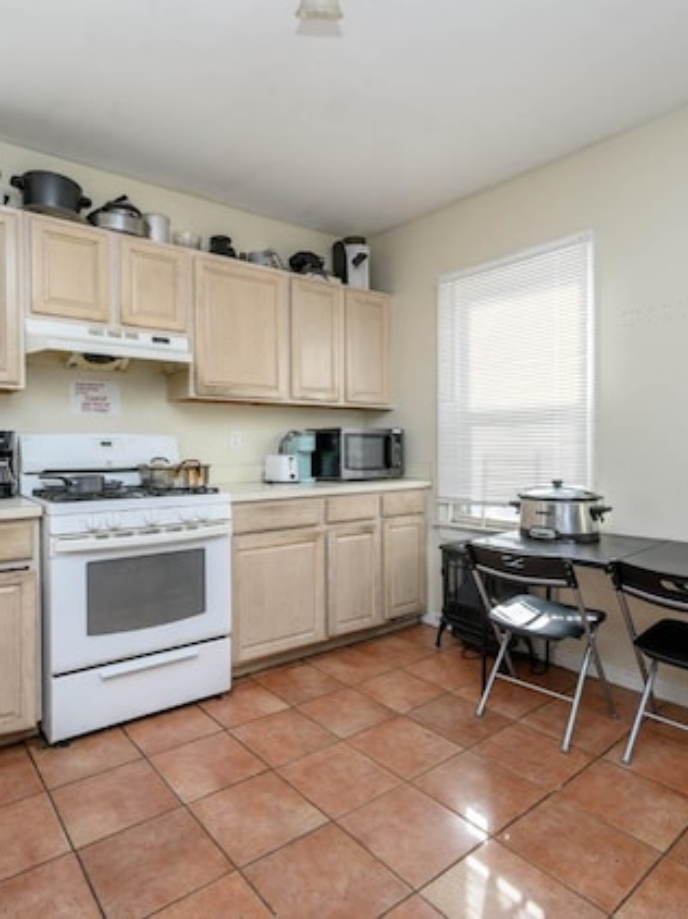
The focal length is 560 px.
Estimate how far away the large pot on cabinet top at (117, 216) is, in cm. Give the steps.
Opposite edges: (87, 217), (149, 229)
Physical span ≈ 31.3 cm
Span in the image = √((149 − 87)² + (229 − 217)²) = 63 px
Distance = focal length × physical span / span in the image = 560 × 31.3 / 63 = 278.2 cm
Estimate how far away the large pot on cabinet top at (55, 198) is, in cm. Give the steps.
Opposite edges: (10, 184), (91, 202)
Physical span ≈ 38.3 cm
Span in the image = √((91 − 10)² + (202 − 184)²) = 83 px
Distance = focal length × physical span / span in the image = 560 × 38.3 / 83 = 258.4 cm
